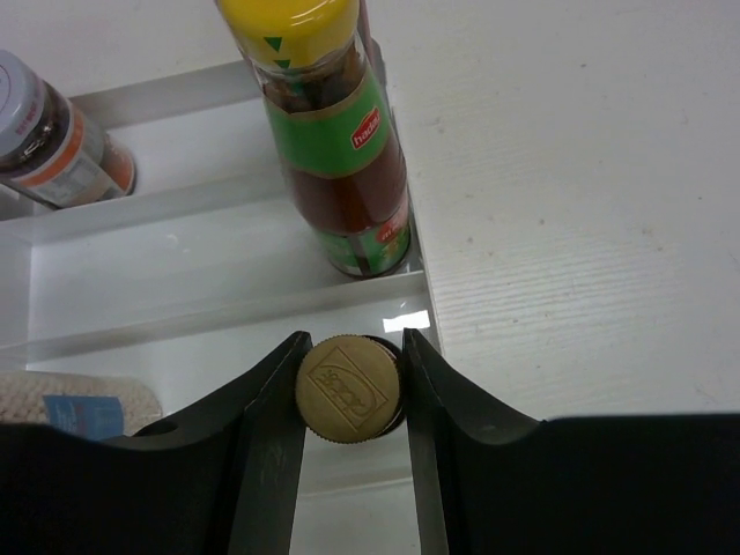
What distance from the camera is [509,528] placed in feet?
0.152

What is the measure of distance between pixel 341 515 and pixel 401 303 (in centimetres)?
12.4

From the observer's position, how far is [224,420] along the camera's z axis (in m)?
0.078

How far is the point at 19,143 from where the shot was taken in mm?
229

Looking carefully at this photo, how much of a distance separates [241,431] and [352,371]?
0.161 ft

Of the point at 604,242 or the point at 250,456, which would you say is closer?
the point at 250,456

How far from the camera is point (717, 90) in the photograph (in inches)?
11.40

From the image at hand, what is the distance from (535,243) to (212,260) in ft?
0.673

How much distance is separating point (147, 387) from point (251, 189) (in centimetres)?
13.9

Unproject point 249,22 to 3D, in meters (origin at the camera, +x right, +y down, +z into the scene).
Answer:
(-0.028, -0.059, 0.103)

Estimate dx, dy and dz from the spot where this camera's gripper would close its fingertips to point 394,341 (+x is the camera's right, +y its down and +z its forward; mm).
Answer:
(19, 16, 121)

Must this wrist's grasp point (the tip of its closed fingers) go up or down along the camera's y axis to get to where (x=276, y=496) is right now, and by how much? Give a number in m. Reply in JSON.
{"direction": "down", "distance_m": 0.026}

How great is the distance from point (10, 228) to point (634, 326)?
386 millimetres

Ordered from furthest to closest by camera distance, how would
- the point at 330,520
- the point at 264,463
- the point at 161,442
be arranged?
the point at 330,520 > the point at 264,463 > the point at 161,442

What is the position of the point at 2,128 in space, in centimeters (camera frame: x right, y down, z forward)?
(-18.0, -7.5, 22.0)

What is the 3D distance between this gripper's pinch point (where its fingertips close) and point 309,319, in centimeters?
13.3

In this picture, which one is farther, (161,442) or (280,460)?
(280,460)

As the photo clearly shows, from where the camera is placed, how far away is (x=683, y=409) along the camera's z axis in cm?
24.6

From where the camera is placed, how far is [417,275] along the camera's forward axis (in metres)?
0.250

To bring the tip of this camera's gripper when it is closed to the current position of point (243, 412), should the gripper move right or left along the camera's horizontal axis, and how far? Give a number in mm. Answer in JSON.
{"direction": "left", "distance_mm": 18}

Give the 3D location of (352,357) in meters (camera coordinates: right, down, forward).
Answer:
(-0.005, 0.020, 0.122)

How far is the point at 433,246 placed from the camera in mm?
284

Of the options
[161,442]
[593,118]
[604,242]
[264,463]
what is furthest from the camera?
[593,118]

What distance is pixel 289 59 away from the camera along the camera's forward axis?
11.1 cm

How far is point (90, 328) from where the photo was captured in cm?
29.1

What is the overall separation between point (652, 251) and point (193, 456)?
11.35 inches
